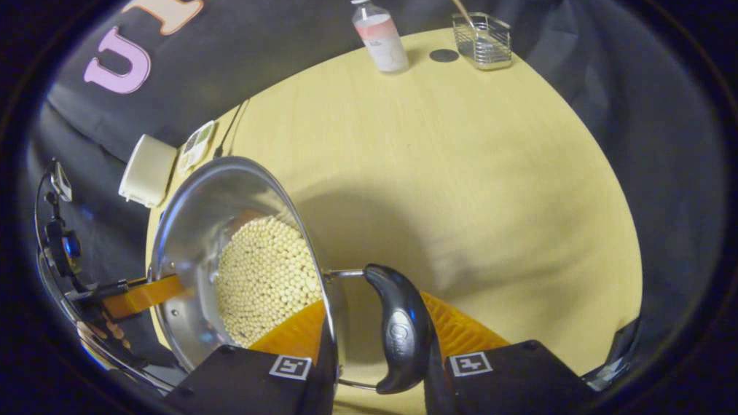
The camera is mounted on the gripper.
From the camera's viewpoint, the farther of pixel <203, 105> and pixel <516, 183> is pixel <203, 105>.
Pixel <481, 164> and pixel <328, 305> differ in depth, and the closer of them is pixel <328, 305>.
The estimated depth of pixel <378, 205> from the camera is 0.302 metres.
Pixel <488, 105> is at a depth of 0.295 metres.
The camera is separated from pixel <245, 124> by 0.486 metres.
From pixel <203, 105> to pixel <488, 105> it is 0.720 metres.
